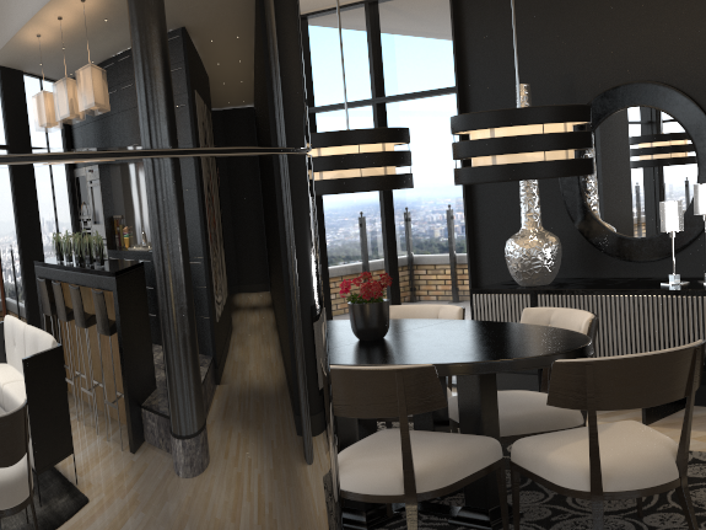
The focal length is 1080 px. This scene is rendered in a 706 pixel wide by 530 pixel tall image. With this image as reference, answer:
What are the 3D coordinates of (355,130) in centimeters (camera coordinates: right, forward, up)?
(1, 451, 55)

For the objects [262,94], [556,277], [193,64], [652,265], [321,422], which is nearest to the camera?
[193,64]

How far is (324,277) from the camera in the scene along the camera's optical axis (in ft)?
27.3

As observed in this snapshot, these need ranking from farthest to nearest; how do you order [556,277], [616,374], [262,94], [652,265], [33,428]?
[556,277] → [652,265] → [616,374] → [262,94] → [33,428]

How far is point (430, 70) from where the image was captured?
24.4ft

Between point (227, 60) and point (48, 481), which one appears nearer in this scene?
point (48, 481)

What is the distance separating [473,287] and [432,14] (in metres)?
1.86

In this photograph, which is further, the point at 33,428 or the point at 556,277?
the point at 556,277

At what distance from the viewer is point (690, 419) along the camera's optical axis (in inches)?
150

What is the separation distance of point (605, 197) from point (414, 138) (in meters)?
1.56

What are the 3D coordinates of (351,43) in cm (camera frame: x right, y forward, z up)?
(-1, 789, 159)

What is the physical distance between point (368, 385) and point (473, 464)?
557 mm

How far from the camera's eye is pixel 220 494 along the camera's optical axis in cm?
110

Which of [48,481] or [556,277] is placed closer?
[48,481]

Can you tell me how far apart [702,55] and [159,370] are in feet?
18.6

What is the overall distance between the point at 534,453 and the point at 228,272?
10.1 ft

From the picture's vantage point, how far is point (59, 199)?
38.4 inches

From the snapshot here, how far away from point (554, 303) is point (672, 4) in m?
1.83

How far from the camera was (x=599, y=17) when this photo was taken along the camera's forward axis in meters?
6.55

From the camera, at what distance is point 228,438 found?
111cm

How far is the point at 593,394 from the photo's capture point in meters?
3.64

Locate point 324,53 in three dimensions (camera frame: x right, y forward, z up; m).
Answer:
(-0.21, 8.08, 1.55)

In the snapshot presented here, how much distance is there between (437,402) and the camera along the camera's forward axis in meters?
3.84
